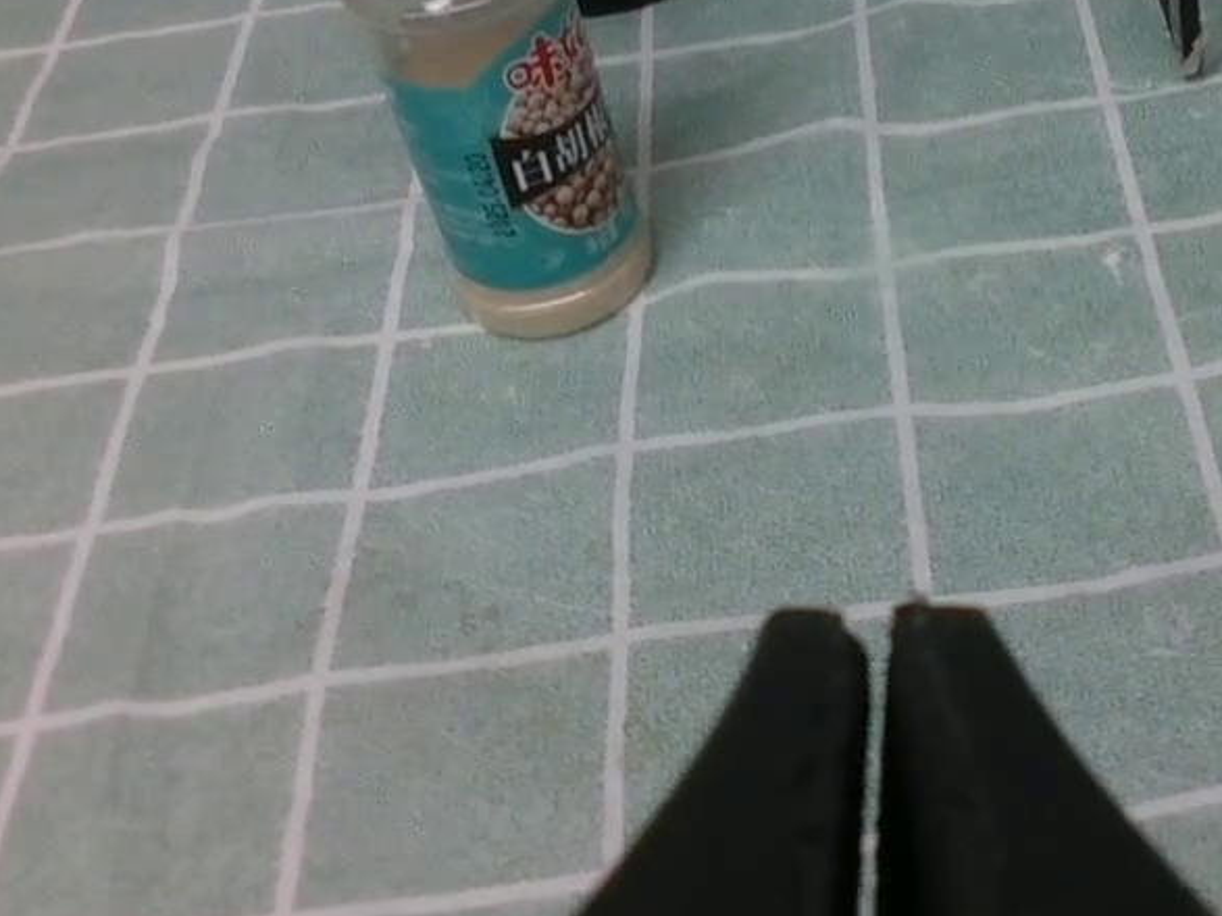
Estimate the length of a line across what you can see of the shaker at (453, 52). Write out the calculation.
Actual size ~ 3.4 cm
Edges: (382, 77), (579, 9)
Size in pixels = sqrt((579 - 382)**2 + (77 - 9)**2) = 208 px
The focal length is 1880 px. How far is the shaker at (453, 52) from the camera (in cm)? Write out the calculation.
Distance = focal length * actual size / size in pixels = 1880 * 3.4 / 208 = 30.7 cm
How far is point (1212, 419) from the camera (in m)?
0.311
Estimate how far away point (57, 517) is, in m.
0.332
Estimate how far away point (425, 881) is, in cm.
26.8
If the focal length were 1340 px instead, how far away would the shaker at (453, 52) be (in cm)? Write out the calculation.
Distance = focal length * actual size / size in pixels = 1340 * 3.4 / 208 = 21.9 cm
